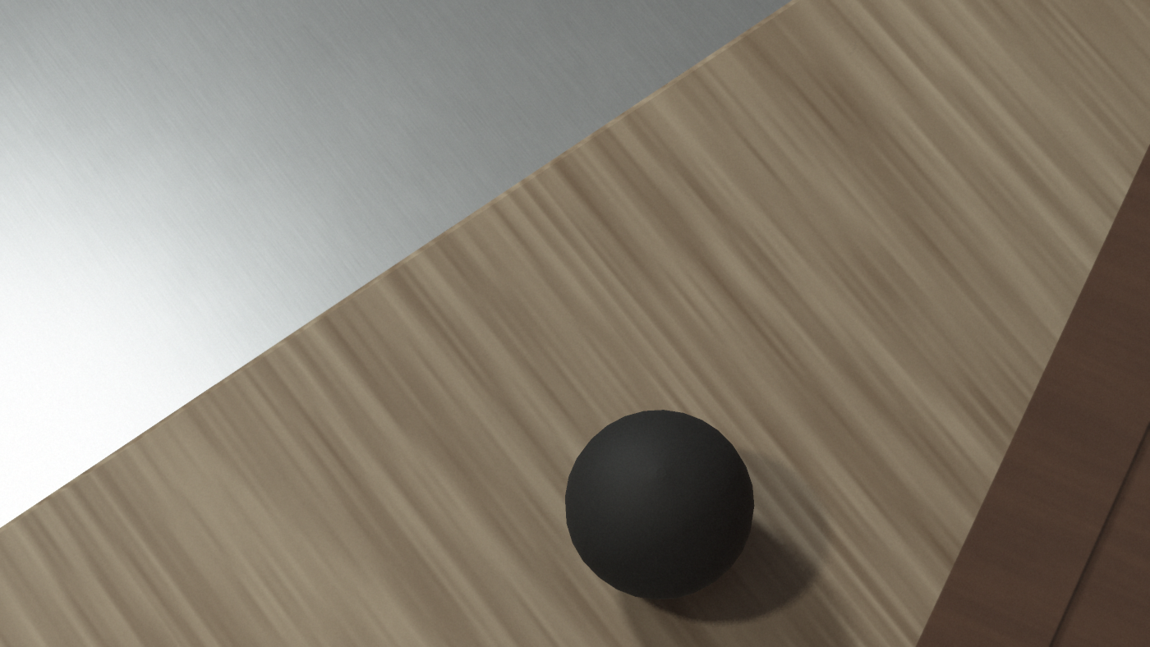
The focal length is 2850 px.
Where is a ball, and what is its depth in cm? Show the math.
Pixel: (659, 504)
Opposite edges: (593, 571), (726, 438)
Span in pixels = √((726 − 593)² + (571 − 438)²) = 188 px
Physical span ≈ 4.2 cm
Depth = focal length × physical span ÷ span in pixels = 2850 × 4.2 ÷ 188 = 63.7 cm
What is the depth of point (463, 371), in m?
0.681
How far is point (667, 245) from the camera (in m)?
0.694
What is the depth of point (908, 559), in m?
0.662
